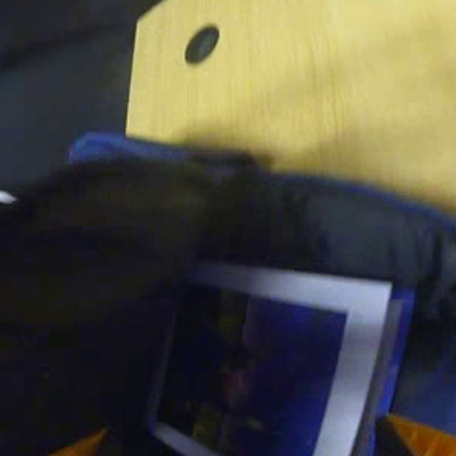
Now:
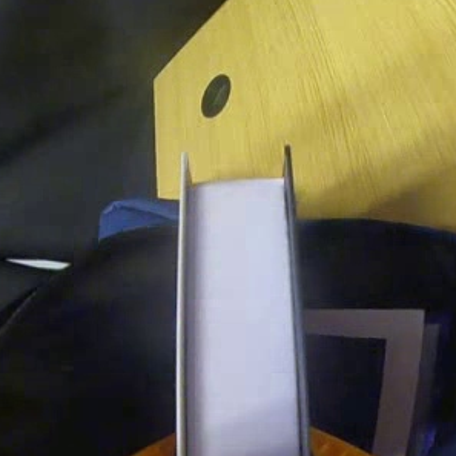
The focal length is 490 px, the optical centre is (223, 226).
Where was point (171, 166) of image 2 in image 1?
[143, 108]
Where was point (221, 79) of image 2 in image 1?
[211, 28]
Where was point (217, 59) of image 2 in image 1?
[209, 8]
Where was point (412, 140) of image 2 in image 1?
[401, 115]
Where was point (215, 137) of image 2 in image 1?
[195, 85]
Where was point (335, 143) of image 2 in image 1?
[321, 107]
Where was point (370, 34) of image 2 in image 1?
[376, 6]
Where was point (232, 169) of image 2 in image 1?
[208, 118]
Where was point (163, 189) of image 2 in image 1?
[133, 128]
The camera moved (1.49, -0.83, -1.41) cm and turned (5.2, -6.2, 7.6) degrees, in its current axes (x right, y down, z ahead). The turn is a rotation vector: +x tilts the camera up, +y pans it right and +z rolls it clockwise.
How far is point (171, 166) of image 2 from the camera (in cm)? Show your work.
Match in image 1: (143, 108)
Lens distortion: too large to triangulate
Estimated depth ≈ 61.0 cm
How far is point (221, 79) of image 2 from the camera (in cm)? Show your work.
Match in image 1: (211, 28)
Lens distortion: too large to triangulate
Estimated depth ≈ 54.4 cm
